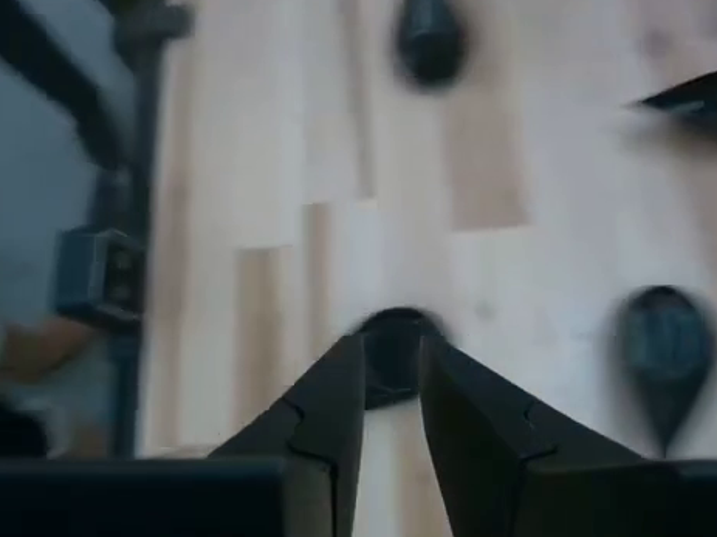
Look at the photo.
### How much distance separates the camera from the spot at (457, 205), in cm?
31.1

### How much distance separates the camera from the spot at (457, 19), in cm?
33.5

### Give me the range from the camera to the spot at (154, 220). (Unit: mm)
326

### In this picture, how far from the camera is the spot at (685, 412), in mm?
249

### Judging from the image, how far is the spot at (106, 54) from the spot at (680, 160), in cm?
40.4

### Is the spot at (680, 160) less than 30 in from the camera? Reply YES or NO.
YES

